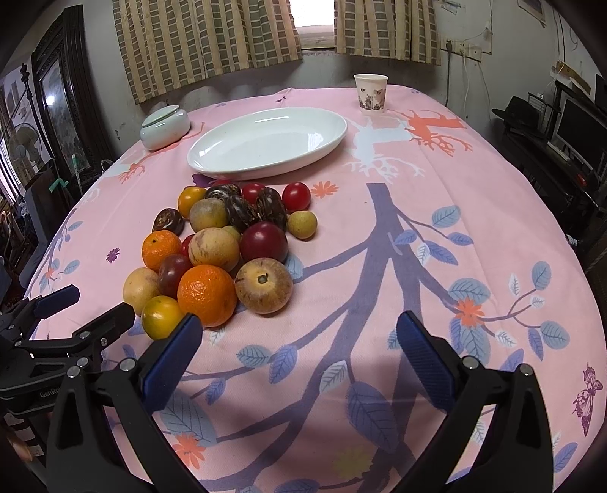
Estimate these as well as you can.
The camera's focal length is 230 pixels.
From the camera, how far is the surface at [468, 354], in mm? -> It's 123mm away.
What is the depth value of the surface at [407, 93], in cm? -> It's roughly 51cm from the lens.
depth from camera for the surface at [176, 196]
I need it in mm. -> It's roughly 301mm from the lens.
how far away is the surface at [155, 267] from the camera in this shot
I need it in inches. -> 8in or so.
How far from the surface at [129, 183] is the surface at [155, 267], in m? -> Somewhere around 0.30m.
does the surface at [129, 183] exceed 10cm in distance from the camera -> yep
